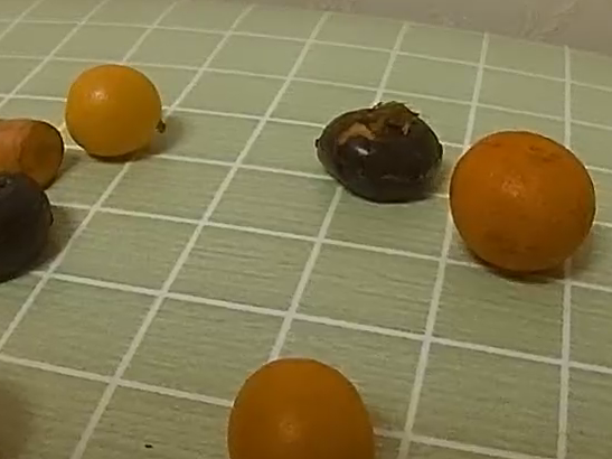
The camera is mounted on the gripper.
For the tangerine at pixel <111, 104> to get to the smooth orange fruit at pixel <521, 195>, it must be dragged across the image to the right.
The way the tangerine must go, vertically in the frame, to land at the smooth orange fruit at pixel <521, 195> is down.
